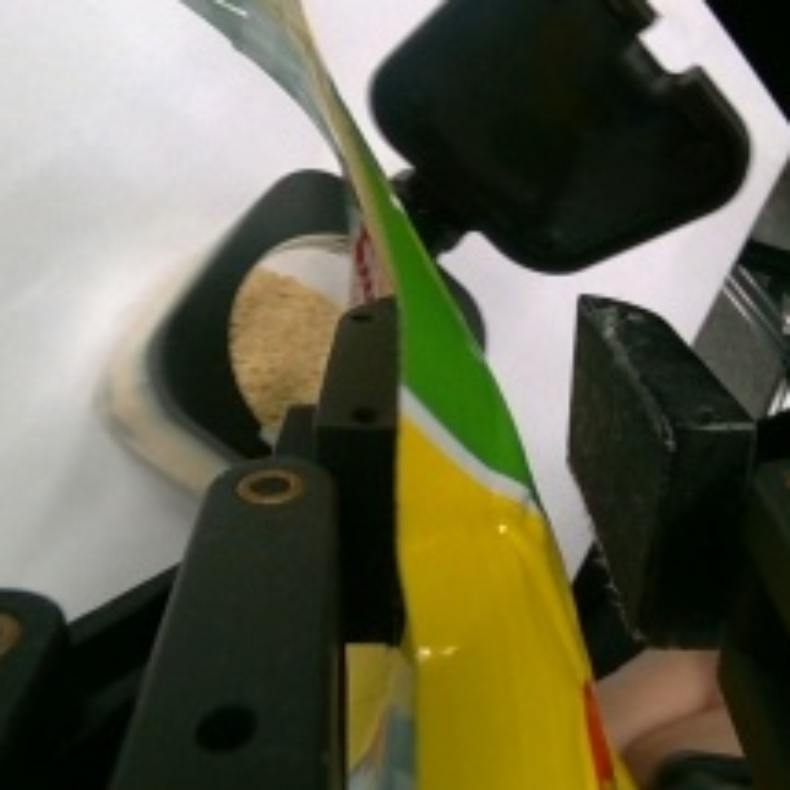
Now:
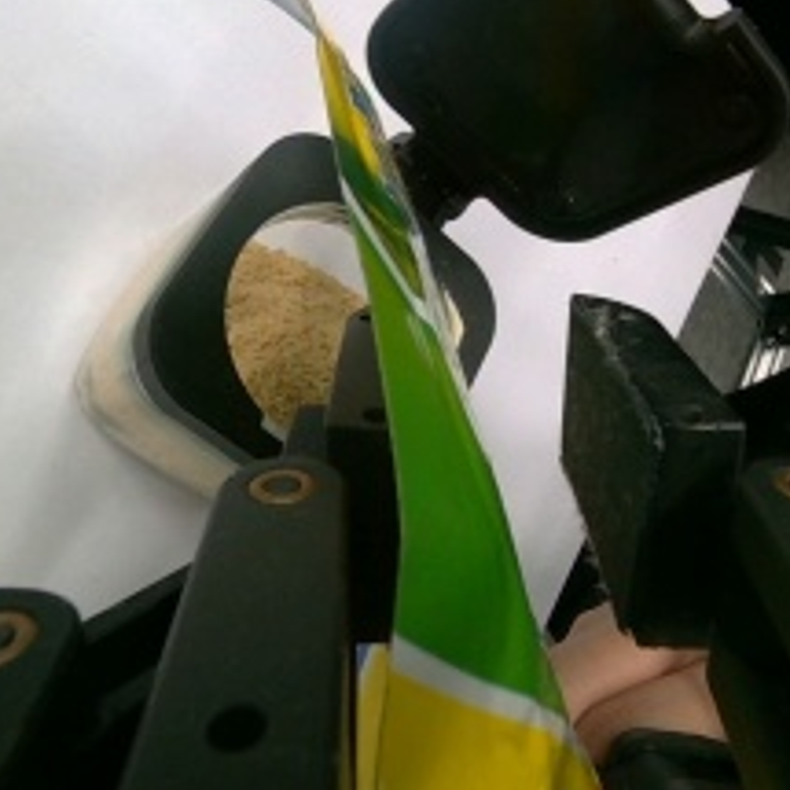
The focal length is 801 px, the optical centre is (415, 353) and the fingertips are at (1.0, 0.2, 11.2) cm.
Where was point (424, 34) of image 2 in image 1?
[420, 83]
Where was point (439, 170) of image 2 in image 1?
[435, 206]
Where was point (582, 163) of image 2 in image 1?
[568, 202]
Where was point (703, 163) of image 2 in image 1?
[674, 204]
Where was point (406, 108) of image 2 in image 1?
[406, 148]
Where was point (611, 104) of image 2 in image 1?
[590, 149]
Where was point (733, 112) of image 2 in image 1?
[699, 158]
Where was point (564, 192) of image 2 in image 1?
[551, 228]
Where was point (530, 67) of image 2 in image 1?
[517, 114]
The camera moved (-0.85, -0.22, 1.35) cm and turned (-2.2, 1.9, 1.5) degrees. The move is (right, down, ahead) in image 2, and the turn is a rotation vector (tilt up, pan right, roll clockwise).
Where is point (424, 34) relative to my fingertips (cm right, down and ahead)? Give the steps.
Match in image 1: (420, 83)
Lens distortion: small
Corrected for the turn = (420, 83) rotated by (2.2, -1.9, -1.5) degrees = (386, 48)
Disparity in x = 386 - 424 = -38 px
Pixels from centre = 386 - 415 = -29 px
Depth = (focal length * move right - pixels from centre * move ahead) / disparity = (801 * (-0.85) - (-29) * 1.35) / (-38) = (-680.85 - (-39.15)) / (-38) = -641.7 / (-38) = 16.9 cm
Right of the camera = (x - centre x) * depth / focal length = (424 - 415) * 16.9 / 801 = 0.2 cm
Down from the camera = (y - centre y) * depth / focal length = (34 - 353) * 16.9 / 801 = -6.7 cm
From the fingertips = (right, down, depth) - fingertips = (0.2, -6.7, 16.9) - (1.0, 0.2, 11.2) = (-0.8, -6.9, 5.7) cm
Between the fingers? no
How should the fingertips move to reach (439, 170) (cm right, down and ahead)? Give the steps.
Match in image 1: (435, 206)
Lens distortion: small
Corrected for the turn = (435, 206) rotated by (2.2, -1.9, -1.5) degrees = (404, 174)
Disparity in x = 404 - 439 = -35 px
Pixels from centre = 404 - 415 = -11 px
Depth = (focal length * move right - pixels from centre * move ahead) / disparity = (801 * (-0.85) - (-11) * 1.35) / (-35) = (-680.85 - (-14.85)) / (-35) = -666 / (-35) = 19.0 cm
Right of the camera = (x - centre x) * depth / focal length = (439 - 415) * 19.0 / 801 = 0.6 cm
Down from the camera = (y - centre y) * depth / focal length = (170 - 353) * 19.0 / 801 = -4.3 cm
From the fingertips = (right, down, depth) - fingertips = (0.6, -4.3, 19.0) - (1.0, 0.2, 11.2) = (-0.4, -4.5, 7.8) cm
Between the fingers? no
